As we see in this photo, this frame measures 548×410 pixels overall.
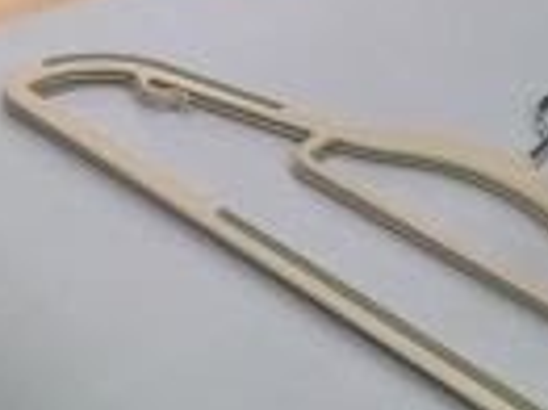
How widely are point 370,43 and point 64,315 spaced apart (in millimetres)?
243

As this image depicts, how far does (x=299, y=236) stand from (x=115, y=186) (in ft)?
0.27

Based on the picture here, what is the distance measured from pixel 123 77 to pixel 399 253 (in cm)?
16.4

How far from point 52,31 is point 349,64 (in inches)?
6.30

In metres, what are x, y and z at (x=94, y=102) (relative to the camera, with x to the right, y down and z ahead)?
(-0.087, -0.050, 0.432)

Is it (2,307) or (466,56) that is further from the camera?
(466,56)

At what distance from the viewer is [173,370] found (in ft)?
1.04

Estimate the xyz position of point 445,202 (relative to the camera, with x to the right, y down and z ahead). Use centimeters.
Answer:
(7.2, -0.2, 39.8)

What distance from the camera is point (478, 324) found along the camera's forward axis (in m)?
0.35

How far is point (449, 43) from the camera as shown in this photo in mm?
499

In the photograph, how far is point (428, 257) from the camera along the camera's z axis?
372 millimetres

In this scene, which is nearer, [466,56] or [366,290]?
[366,290]

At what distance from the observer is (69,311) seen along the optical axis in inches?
13.07

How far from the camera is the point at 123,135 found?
0.41m

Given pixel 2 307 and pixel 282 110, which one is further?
pixel 282 110

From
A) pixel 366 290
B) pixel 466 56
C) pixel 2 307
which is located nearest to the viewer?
pixel 2 307

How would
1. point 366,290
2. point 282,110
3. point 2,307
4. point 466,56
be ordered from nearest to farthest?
point 2,307, point 366,290, point 282,110, point 466,56

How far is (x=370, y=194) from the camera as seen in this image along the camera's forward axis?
392 mm

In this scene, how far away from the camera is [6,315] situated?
0.33m

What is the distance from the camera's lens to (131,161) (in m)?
0.39

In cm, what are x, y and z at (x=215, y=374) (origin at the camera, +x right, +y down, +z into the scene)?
(-2.1, 5.7, 31.8)

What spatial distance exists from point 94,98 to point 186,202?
3.66 inches

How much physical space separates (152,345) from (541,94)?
25.1cm
